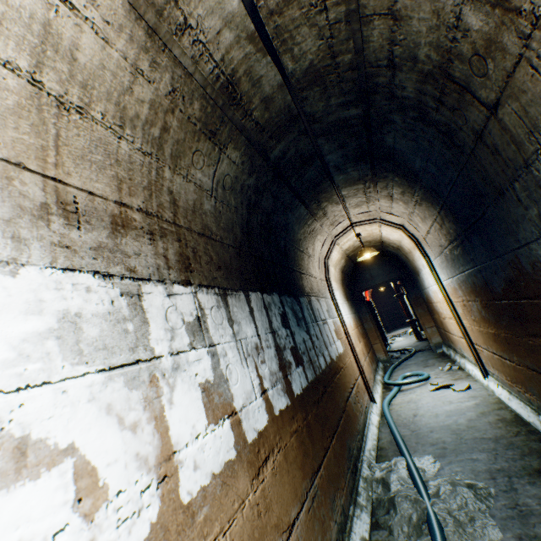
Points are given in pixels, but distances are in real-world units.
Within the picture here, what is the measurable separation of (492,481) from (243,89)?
340 cm

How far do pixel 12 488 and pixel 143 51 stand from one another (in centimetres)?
158

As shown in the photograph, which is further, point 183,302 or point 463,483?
point 463,483

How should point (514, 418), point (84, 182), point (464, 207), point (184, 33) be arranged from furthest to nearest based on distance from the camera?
point (514, 418)
point (464, 207)
point (184, 33)
point (84, 182)

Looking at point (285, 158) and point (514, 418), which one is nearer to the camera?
point (285, 158)

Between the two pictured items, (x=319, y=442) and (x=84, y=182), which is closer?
(x=84, y=182)

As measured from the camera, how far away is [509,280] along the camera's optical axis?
6.64 ft

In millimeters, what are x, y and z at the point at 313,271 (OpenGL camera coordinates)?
(661, -20, -4191)

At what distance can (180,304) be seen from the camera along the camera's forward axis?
1.28 meters

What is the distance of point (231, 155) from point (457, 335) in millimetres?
4980

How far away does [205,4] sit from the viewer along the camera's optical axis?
4.12 ft

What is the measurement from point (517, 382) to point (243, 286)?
3.07 m

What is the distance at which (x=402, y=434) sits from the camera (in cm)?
335

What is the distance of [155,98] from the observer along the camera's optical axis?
1339mm

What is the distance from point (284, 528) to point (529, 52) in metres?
2.31

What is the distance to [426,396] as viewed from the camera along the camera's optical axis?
4.33 m

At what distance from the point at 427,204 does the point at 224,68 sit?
8.37ft

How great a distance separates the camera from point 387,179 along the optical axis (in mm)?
3164

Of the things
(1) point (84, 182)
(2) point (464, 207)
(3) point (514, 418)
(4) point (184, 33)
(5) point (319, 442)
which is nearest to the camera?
(1) point (84, 182)

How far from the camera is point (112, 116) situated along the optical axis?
117 cm

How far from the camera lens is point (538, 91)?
3.57ft

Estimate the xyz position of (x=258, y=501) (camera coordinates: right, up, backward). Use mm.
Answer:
(-56, -1050, -1229)

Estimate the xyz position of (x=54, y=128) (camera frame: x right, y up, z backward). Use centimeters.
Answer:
(-77, 51, -97)
